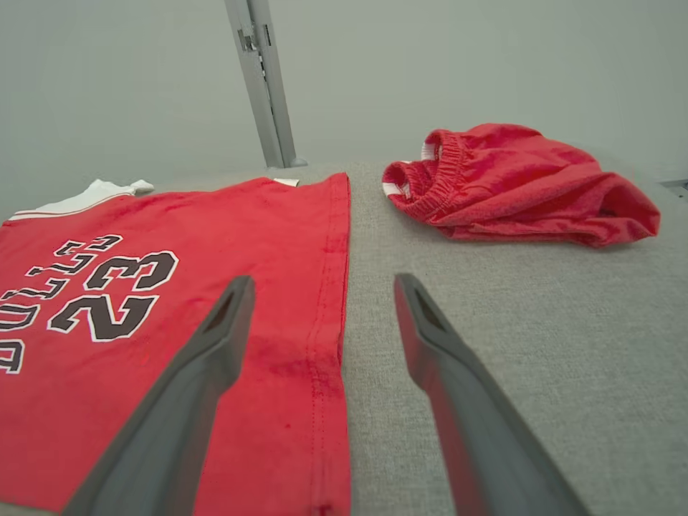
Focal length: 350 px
- range to pixel (59, 213): 14.9 inches
- pixel (315, 316) depth (from camera): 8.9 inches
- the hem at (340, 302) z distance from camera: 9.2 inches
- range to pixel (152, 494): 2.0 inches
- depth margin pixel (129, 209) over pixel (395, 423): 6.7 inches
